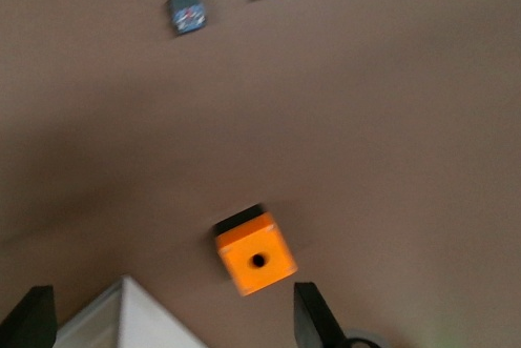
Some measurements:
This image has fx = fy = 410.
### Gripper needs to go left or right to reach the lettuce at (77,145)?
The camera can't see the lettuce from here.

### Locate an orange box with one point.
(255,254)

